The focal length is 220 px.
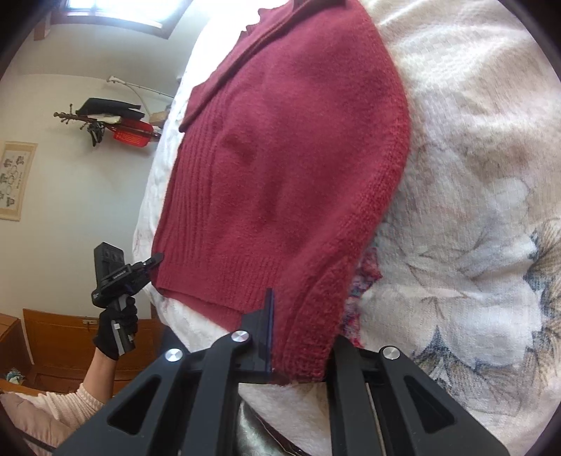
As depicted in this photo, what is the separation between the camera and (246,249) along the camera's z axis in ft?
0.63

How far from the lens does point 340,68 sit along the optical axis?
4.54 inches

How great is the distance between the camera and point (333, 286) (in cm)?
8.3

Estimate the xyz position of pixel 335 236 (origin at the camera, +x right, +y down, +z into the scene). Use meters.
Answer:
(0.023, -0.001, 0.091)

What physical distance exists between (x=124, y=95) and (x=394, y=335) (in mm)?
3029

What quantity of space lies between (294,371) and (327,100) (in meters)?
0.16

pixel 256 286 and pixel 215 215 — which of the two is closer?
pixel 256 286

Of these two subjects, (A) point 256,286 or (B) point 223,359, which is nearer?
(B) point 223,359

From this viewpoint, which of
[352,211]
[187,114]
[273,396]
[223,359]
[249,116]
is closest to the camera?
[223,359]

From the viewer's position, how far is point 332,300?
0.08 metres

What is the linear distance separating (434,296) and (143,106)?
300.8 centimetres

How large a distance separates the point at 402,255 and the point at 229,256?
15.6cm

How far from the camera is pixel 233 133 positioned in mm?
227

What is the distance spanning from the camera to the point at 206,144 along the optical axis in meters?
0.29

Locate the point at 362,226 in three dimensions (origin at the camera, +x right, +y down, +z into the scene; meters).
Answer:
(0.035, -0.006, 0.089)

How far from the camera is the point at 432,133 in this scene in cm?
7.7

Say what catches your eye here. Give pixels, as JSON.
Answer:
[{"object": "window", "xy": [116, 11]}]

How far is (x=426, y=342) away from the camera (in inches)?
3.12
